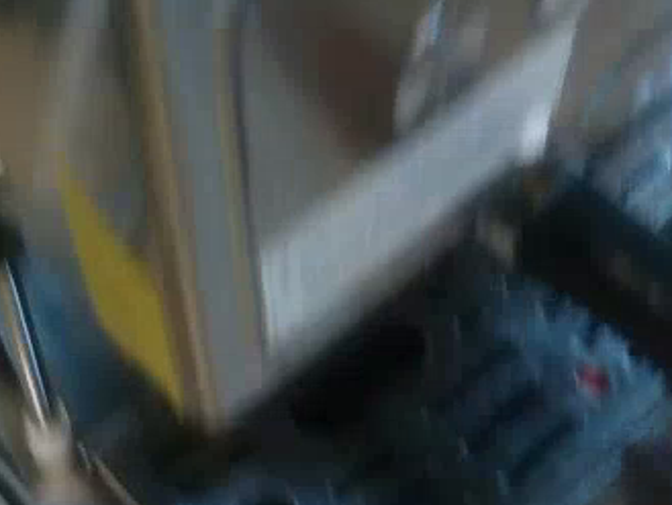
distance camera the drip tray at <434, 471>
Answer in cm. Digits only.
38.6
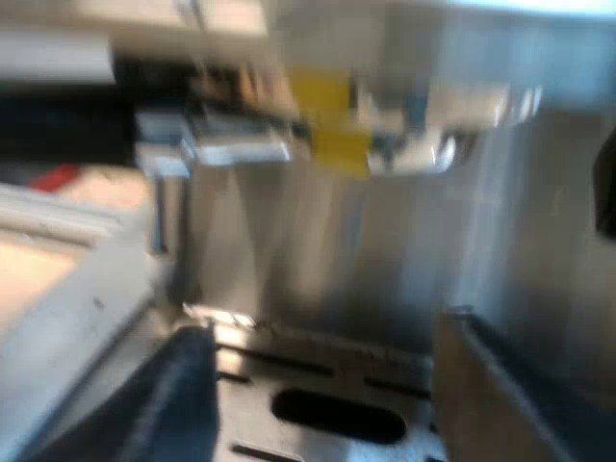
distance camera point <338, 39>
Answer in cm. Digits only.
9.7
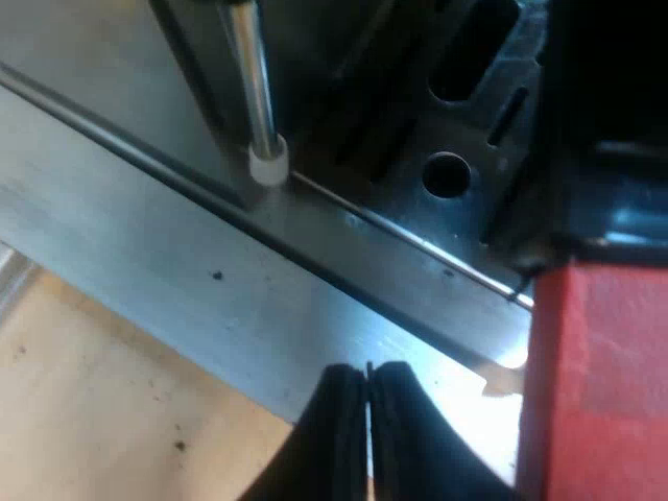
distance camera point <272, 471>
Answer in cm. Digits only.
8.1
